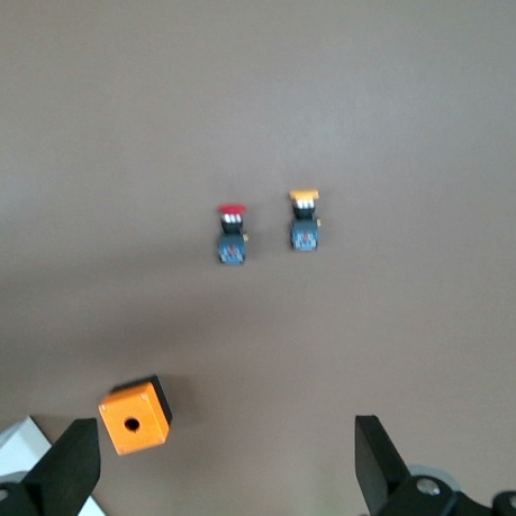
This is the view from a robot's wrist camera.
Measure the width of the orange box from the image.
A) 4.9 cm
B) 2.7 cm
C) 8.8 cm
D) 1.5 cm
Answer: C
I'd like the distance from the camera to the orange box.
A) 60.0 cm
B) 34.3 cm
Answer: A
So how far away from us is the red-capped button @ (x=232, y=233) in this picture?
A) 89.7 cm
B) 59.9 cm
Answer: B
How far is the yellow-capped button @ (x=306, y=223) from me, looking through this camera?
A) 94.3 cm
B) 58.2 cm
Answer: B
